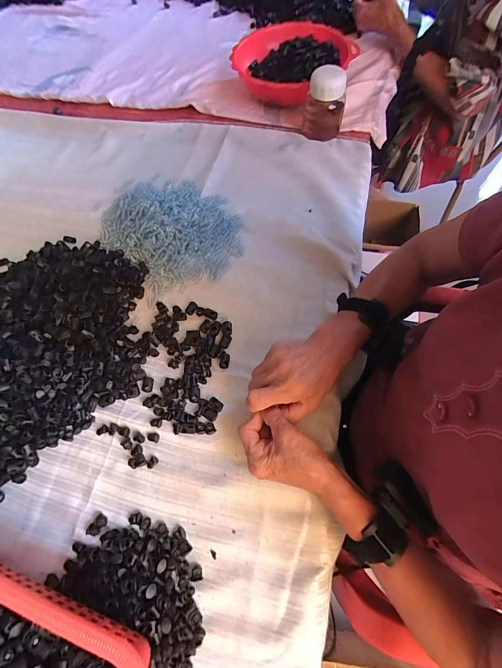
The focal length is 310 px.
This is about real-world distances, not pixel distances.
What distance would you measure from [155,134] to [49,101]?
29.7cm

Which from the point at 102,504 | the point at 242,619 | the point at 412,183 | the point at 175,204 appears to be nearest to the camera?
the point at 242,619

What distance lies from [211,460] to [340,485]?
154 mm

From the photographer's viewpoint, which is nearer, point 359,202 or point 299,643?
point 299,643

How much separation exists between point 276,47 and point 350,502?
91.9 centimetres

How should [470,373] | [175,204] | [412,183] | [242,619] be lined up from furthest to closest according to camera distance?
[412,183] > [175,204] > [242,619] > [470,373]

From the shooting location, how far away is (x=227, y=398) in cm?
40.6

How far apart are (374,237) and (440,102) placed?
382 mm

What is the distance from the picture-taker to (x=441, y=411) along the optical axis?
0.274 m

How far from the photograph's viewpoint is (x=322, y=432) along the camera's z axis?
1.240ft

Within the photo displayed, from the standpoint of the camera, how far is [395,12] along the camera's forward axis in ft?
2.228

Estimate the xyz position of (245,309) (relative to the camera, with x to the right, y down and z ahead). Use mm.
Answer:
(-8, -38, 454)

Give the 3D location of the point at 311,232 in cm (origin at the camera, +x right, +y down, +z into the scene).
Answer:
(10.2, -17.3, 51.6)

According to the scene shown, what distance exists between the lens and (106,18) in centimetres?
83.2

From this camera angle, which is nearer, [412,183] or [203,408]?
[203,408]

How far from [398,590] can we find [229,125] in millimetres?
798

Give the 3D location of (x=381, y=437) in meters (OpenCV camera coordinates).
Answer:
(0.155, 0.123, 0.368)

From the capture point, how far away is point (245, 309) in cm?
45.3

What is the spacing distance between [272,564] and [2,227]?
2.266 feet

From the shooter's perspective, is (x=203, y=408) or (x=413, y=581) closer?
(x=413, y=581)

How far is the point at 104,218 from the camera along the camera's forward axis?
54.0cm

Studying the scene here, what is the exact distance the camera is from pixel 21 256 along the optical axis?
0.524m

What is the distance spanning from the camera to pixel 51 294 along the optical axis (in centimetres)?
43.4
